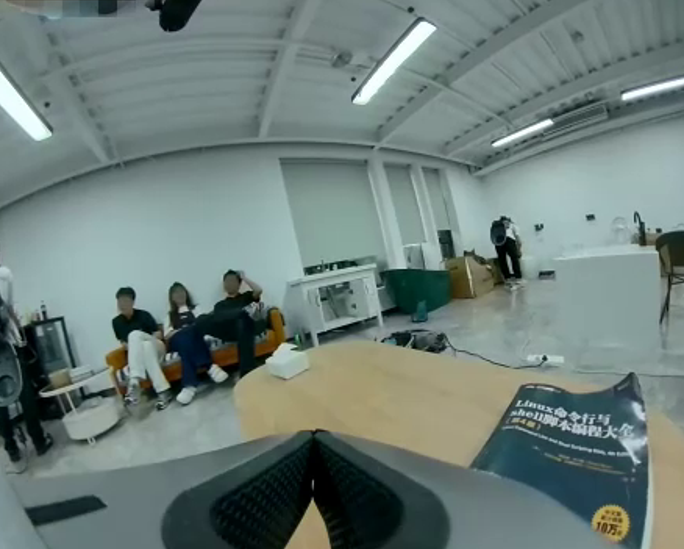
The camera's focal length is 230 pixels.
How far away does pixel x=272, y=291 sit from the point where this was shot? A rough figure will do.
2.8 m

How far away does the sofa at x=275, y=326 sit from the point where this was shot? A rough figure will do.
2.2 m

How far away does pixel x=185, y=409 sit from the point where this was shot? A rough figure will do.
1.3 m

